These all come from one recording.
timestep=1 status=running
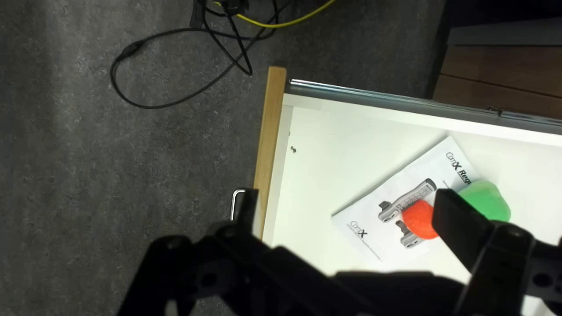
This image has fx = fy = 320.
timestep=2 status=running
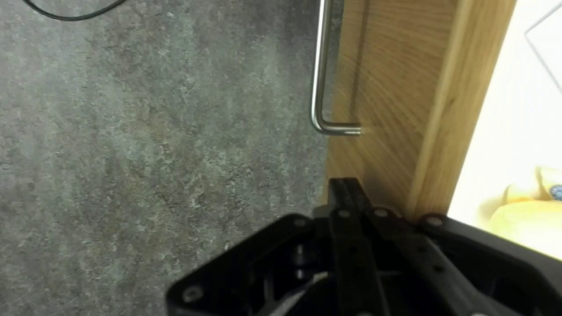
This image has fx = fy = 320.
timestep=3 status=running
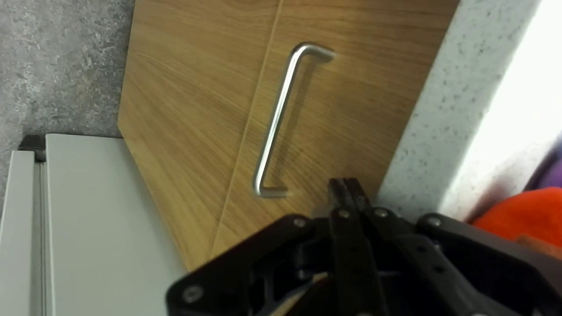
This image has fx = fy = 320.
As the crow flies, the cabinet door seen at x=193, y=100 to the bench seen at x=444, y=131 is 32 centimetres.
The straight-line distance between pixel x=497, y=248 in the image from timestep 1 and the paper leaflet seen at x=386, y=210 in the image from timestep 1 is 40 centimetres.
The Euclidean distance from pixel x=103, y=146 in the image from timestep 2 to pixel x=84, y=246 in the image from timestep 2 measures 44 centimetres.
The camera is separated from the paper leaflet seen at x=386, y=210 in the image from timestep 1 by 49 centimetres.
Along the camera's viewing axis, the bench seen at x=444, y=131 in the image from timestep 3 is 14 centimetres out.
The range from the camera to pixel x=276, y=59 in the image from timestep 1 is 112 centimetres.
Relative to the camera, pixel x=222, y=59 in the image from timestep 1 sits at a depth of 113 centimetres.
